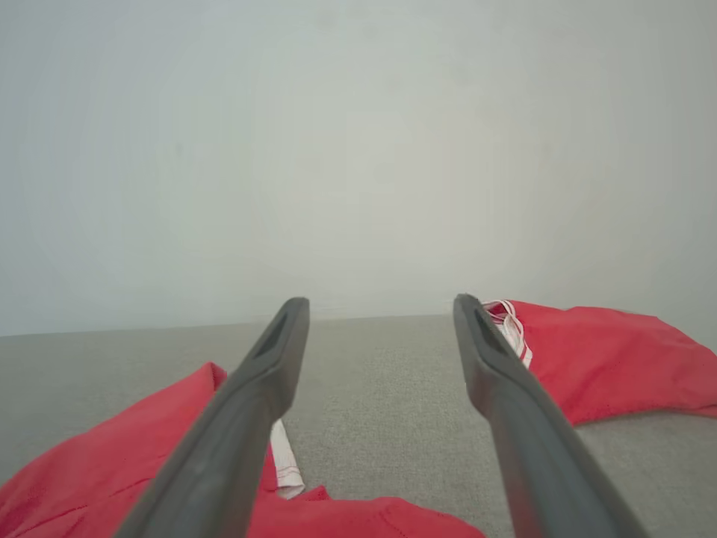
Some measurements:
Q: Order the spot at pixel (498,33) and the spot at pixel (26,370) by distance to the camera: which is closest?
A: The spot at pixel (26,370).
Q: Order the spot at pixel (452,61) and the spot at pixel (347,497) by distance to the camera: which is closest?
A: The spot at pixel (347,497).
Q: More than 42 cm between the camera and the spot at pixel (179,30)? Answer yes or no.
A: Yes.
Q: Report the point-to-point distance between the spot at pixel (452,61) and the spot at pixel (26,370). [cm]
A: 66.0 cm.
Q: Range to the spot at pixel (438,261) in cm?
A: 62.4 cm.
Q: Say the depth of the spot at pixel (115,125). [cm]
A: 62.4 cm.
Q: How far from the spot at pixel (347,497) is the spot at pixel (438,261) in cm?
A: 44.8 cm.
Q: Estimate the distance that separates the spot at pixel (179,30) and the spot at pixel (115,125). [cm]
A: 18.0 cm.
